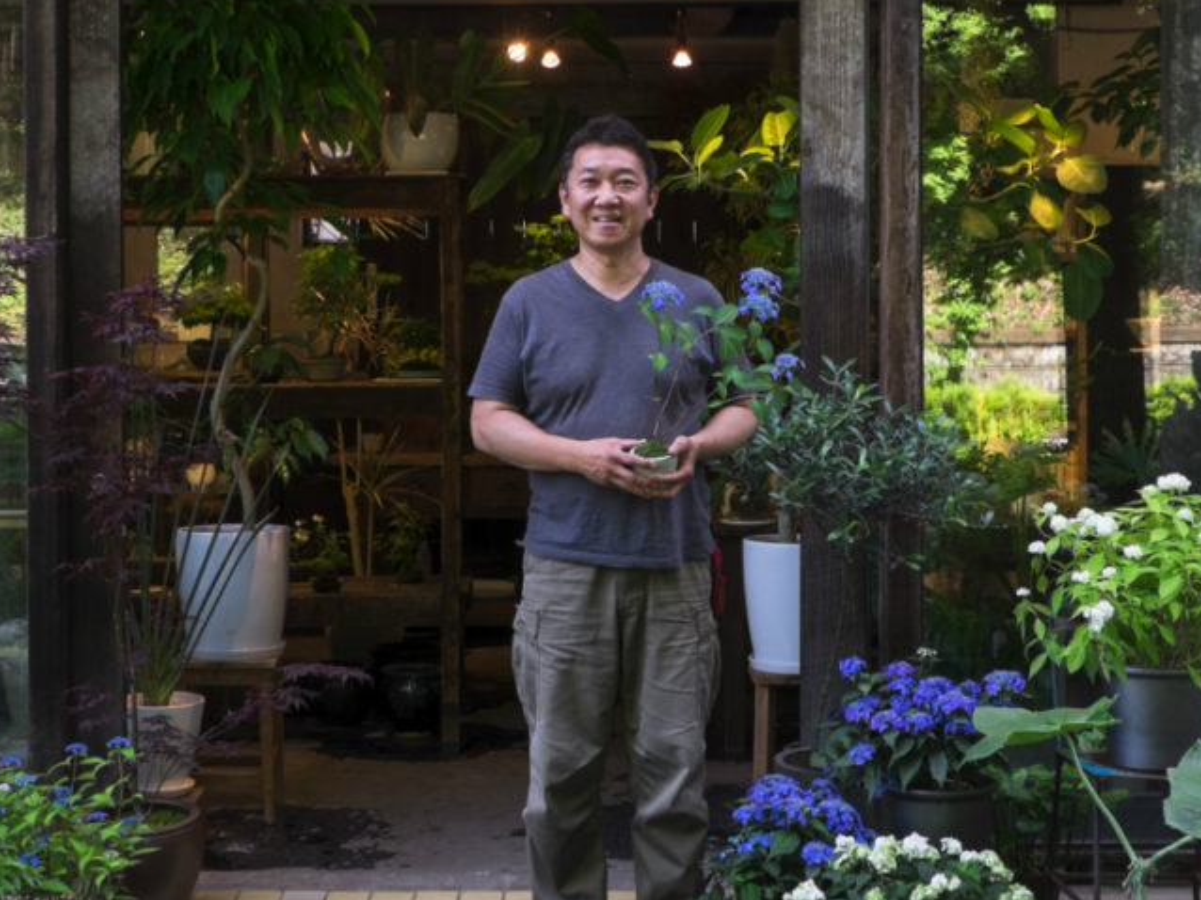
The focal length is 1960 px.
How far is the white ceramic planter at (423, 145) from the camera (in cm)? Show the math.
Opposite edges: (380, 141), (458, 141)
Physical size: about 30.8 cm
Size in the image = 458 - 380 = 78 px
Distance from the camera = focal length * physical size / size in the image = 1960 * 30.8 / 78 = 773.9 cm
